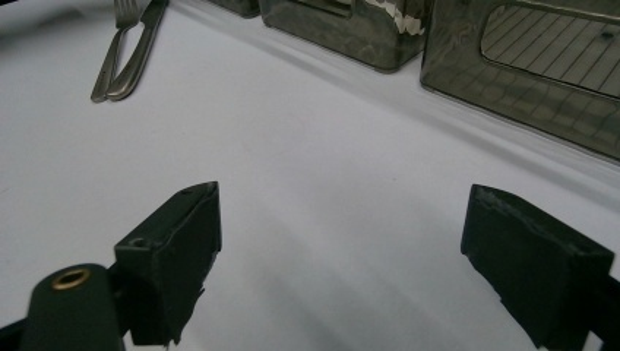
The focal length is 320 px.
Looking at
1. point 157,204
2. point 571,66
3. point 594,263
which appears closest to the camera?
point 594,263

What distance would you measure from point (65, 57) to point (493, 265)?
376mm

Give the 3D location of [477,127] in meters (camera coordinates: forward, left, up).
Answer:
(0.180, -0.095, 0.027)

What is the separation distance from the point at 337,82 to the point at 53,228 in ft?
0.62

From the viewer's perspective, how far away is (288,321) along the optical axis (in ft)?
0.40

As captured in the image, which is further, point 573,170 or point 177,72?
point 177,72

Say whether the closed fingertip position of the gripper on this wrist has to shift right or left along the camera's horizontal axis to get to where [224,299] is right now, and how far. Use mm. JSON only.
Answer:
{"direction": "left", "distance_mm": 44}

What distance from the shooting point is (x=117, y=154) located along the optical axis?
19.8cm

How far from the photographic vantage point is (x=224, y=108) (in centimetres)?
21.7

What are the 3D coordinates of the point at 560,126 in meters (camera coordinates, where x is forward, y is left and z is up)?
(0.163, -0.130, 0.025)

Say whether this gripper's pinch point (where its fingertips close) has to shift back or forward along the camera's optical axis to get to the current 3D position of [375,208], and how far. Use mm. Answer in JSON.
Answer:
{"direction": "forward", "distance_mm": 40}

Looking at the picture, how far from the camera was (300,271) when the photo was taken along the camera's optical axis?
135mm

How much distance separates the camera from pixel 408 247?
0.448ft

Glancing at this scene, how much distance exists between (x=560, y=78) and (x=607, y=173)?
0.08 meters

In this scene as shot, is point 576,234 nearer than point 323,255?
Yes

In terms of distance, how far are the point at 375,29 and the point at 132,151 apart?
17.4 centimetres

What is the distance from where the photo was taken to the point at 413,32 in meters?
0.21

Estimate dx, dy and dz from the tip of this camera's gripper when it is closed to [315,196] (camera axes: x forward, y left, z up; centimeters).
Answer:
(4.8, 0.6, -0.4)

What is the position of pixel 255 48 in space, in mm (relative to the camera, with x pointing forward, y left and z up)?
(268, 46, 107)

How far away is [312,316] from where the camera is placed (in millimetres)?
122

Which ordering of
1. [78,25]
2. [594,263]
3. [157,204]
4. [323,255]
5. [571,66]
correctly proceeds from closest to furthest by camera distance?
[594,263]
[323,255]
[157,204]
[571,66]
[78,25]

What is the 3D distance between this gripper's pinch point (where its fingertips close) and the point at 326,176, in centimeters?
5.6

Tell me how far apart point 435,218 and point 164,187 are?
0.14 m

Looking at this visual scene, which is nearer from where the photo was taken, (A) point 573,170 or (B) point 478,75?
(A) point 573,170

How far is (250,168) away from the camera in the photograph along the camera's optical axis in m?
0.18

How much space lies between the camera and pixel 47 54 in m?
0.31
